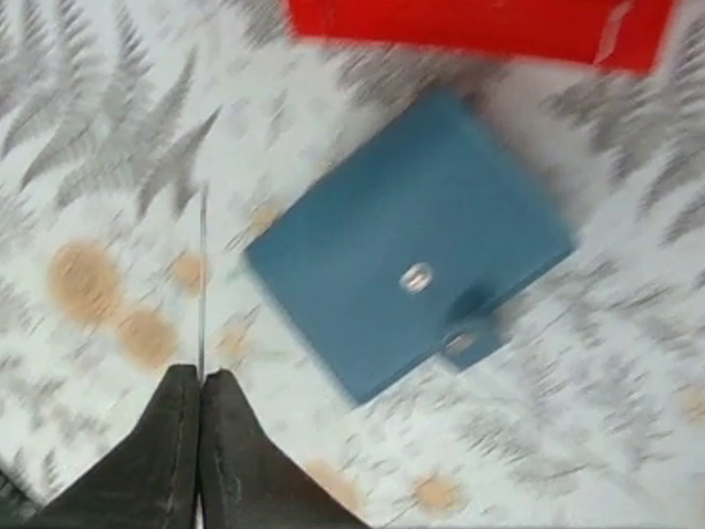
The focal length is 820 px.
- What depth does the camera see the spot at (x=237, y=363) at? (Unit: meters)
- Roughly 0.359 m.
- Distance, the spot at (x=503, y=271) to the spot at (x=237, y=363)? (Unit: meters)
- Roughly 0.125 m.
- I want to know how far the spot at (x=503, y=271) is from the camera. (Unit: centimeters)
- Roughly 30.3 cm.
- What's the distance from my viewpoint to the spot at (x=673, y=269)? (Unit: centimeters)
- Roughly 30.9 cm.
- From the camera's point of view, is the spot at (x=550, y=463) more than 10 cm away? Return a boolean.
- True
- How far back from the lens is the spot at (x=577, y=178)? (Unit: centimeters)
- Roughly 31.1 cm.
